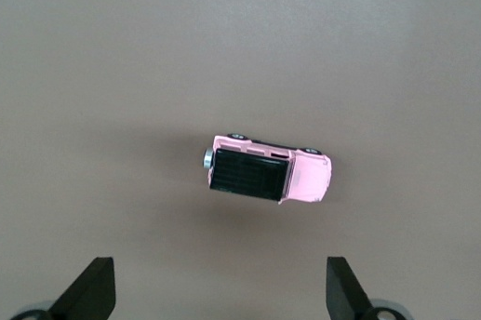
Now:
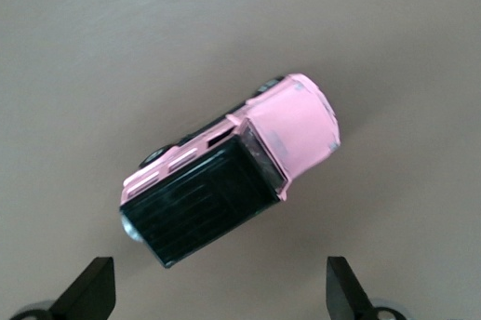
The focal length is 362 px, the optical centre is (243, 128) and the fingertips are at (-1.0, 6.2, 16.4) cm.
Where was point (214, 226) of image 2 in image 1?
[246, 189]
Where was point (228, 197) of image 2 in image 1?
[263, 182]
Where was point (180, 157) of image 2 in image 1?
[254, 148]
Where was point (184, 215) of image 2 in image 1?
[239, 174]
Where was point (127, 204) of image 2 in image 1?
[221, 149]
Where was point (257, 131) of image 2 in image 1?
[294, 166]
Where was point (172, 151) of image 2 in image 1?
[249, 142]
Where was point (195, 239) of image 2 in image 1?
[233, 188]
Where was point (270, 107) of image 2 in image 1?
[307, 161]
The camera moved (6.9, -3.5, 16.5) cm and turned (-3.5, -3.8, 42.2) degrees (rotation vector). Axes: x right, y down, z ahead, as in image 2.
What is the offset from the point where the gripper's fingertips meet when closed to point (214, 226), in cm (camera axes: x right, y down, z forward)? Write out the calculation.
Match in image 1: (246, 189)
Lens distortion: small
Corrected for the turn = (246, 189) rotated by (3.5, 3.8, -42.2) degrees = (300, 142)
Shift in x = 300 - 214 = 86 px
Pixels from centre = 300 - 243 = 57 px
Depth = (focal length × move right - pixels from centre × move ahead) / shift = (362 × 6.9 - 57 × 16.5) / 86 = (2497.8 - 940.5) / 86 = 1557.3 / 86 = 18.1 cm
Right of the camera = (x - centre x) × depth / focal length = (214 - 243) × 18.1 / 362 = -1.5 cm
Down from the camera = (y - centre y) × depth / focal length = (226 - 128) × 18.1 / 362 = 4.9 cm
From the fingertips = (right, down, depth) - fingertips = (-1.5, 4.9, 18.1) - (-1.0, 6.2, 16.4) = (-0.5, -1.3, 1.7) cm
Between the fingers? no
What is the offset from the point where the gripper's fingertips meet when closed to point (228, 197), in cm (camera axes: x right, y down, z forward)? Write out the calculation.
Match in image 1: (263, 182)
Lens distortion: small
Corrected for the turn = (263, 182) rotated by (3.5, 3.8, -42.2) degrees = (308, 126)
Shift in x = 308 - 228 = 80 px
Pixels from centre = 308 - 243 = 65 px
Depth = (focal length × move right - pixels from centre × move ahead) / shift = (362 × 6.9 - 65 × 16.5) / 80 = (2497.8 - 1072.5) / 80 = 1425.3 / 80 = 17.8 cm
Right of the camera = (x - centre x) × depth / focal length = (228 - 243) × 17.8 / 362 = -0.7 cm
Down from the camera = (y - centre y) × depth / focal length = (197 - 128) × 17.8 / 362 = 3.4 cm
From the fingertips = (right, down, depth) - fingertips = (-0.7, 3.4, 17.8) - (-1.0, 6.2, 16.4) = (0.3, -2.8, 1.4) cm
Between the fingers? no
